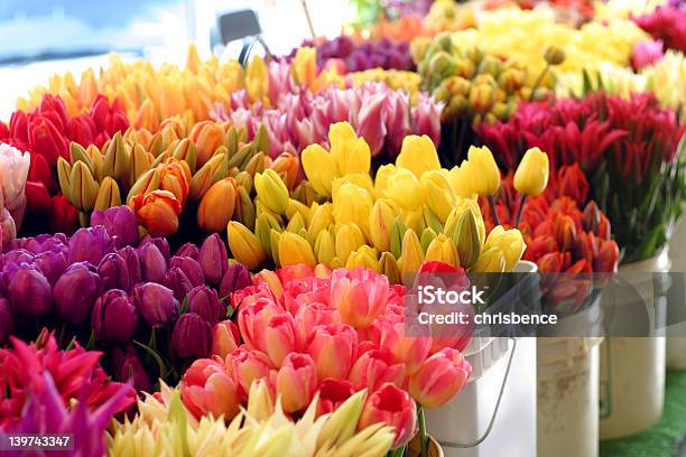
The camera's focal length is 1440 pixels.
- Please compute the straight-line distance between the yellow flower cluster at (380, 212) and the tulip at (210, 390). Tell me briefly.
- It comes to 0.37 m.
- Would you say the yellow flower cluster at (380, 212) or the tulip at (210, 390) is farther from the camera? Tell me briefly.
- It would be the yellow flower cluster.
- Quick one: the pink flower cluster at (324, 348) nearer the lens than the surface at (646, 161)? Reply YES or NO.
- YES
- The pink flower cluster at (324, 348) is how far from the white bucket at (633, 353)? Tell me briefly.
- I get 1.60 m.
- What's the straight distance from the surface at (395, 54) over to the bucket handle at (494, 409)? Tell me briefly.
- Estimated: 1.48 m.
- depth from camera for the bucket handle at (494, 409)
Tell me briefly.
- Estimated at 1.75 m.
